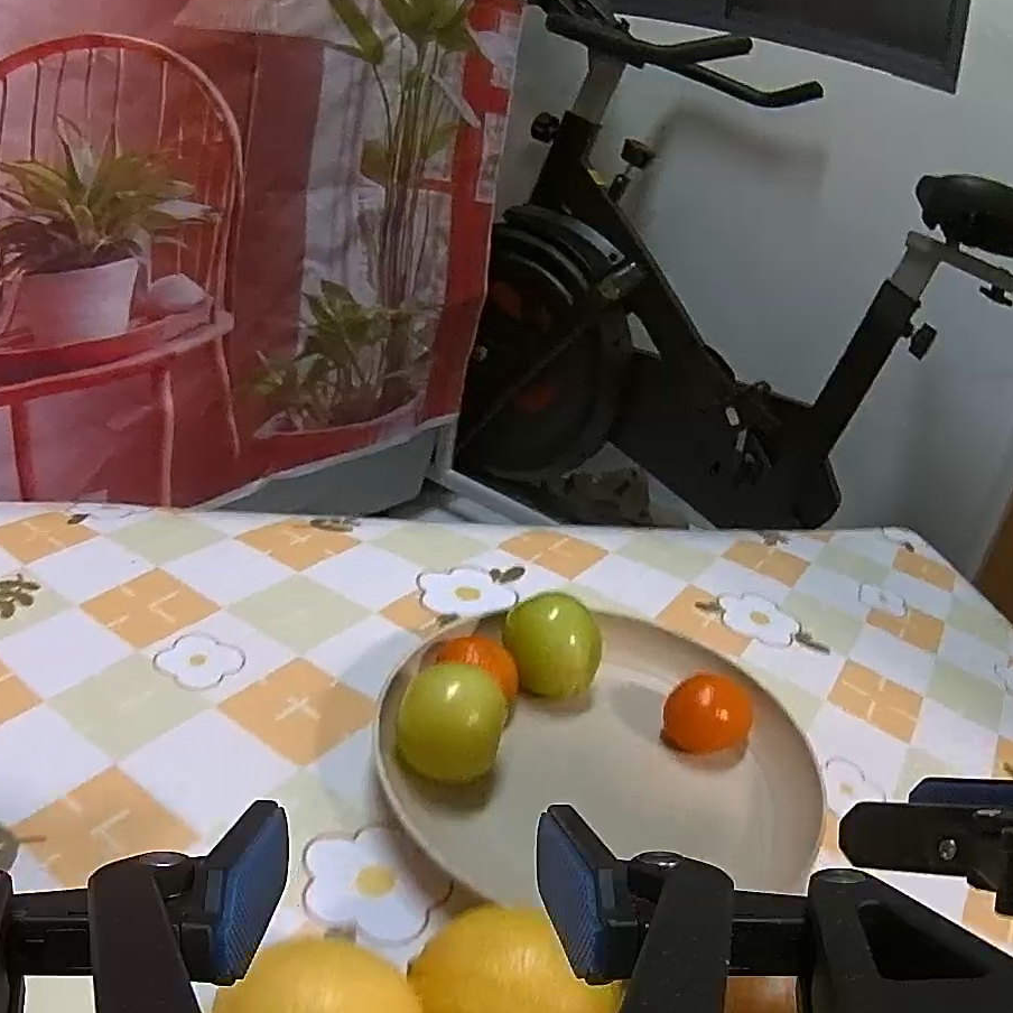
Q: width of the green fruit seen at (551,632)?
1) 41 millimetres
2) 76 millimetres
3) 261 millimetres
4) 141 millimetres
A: 1
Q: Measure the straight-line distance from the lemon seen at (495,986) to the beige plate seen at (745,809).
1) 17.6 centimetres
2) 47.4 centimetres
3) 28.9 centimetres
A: 1
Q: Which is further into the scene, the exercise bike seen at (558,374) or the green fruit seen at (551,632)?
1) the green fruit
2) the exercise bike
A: 2
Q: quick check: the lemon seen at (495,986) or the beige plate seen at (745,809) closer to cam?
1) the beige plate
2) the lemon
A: 2
